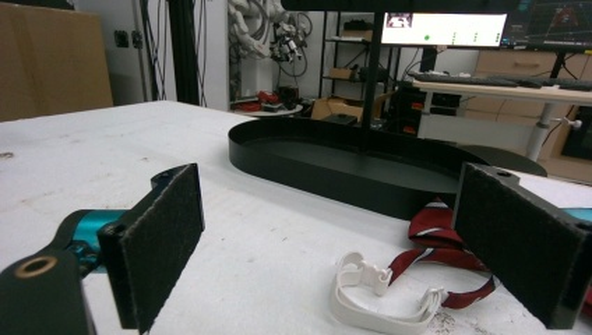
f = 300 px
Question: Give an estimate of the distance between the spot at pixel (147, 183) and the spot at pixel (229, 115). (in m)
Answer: 0.306

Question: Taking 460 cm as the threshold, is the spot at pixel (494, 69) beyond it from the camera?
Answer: No.

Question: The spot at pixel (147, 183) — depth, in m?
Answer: 0.297

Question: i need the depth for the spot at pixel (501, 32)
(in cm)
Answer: 145.8

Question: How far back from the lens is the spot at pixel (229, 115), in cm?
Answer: 58.0

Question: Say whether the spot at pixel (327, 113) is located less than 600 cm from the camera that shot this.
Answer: Yes.

